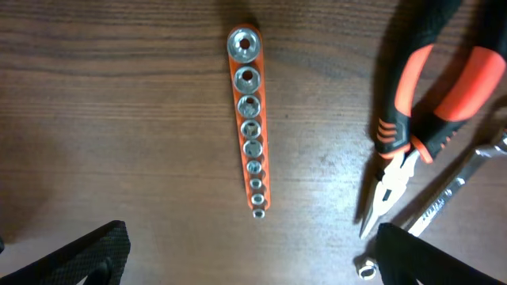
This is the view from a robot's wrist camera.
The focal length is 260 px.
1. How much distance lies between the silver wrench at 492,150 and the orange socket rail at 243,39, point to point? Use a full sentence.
A string stretched from the silver wrench at 492,150 to the orange socket rail at 243,39 would measure 16.9 centimeters.
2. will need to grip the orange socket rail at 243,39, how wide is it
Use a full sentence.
The span of the orange socket rail at 243,39 from edge to edge is 1.7 centimeters.
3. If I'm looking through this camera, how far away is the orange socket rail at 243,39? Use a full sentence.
The photo places the orange socket rail at 243,39 at a depth of 12.0 centimeters.
